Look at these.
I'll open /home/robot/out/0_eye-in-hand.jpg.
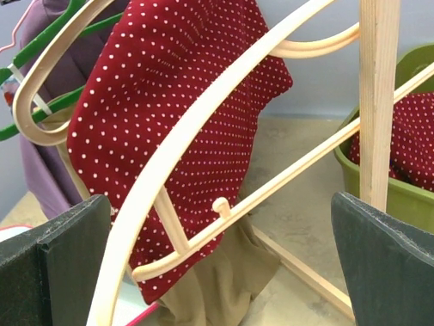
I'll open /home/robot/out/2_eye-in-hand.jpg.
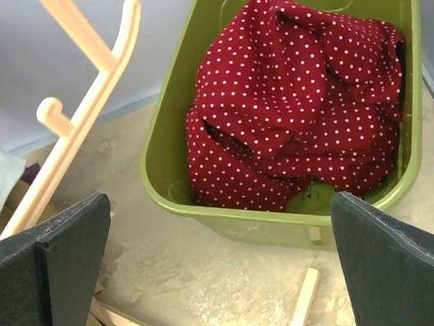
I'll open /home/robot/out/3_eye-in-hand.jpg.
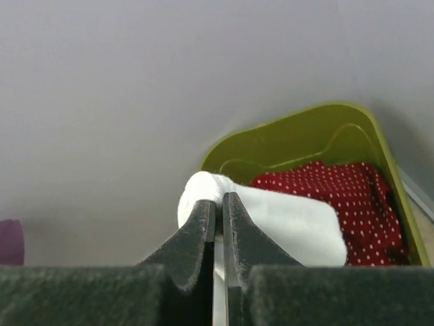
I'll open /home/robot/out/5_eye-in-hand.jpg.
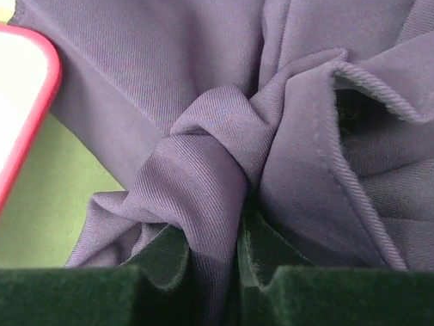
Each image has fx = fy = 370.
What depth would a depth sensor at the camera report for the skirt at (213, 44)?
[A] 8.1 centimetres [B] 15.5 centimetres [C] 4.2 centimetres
[B] 15.5 centimetres
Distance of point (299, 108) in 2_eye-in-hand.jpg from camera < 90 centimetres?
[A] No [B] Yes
[B] Yes
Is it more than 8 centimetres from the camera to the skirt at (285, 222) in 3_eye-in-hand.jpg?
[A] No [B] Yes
[B] Yes
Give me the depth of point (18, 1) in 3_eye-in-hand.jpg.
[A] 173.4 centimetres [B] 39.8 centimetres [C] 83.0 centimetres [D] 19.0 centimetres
[B] 39.8 centimetres
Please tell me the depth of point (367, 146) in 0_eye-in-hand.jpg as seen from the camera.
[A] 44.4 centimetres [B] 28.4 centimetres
[B] 28.4 centimetres
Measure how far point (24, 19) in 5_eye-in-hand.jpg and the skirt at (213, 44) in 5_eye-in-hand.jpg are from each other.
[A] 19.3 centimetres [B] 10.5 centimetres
[B] 10.5 centimetres
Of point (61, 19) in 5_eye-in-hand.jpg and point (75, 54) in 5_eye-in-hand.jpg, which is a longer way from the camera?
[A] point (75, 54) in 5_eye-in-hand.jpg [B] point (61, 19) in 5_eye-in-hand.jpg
[A] point (75, 54) in 5_eye-in-hand.jpg
